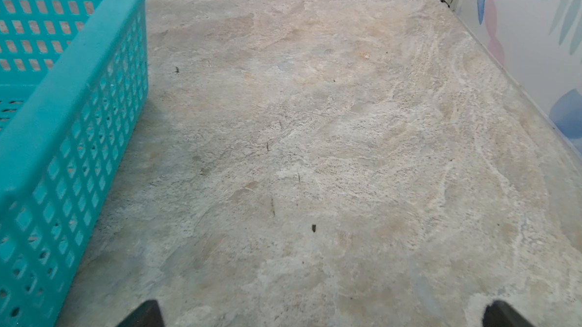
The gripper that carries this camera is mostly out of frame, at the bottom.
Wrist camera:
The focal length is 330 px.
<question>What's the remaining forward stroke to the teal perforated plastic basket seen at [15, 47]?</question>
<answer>0.190 meters</answer>
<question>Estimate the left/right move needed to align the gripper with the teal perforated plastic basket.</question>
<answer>0.252 meters left</answer>
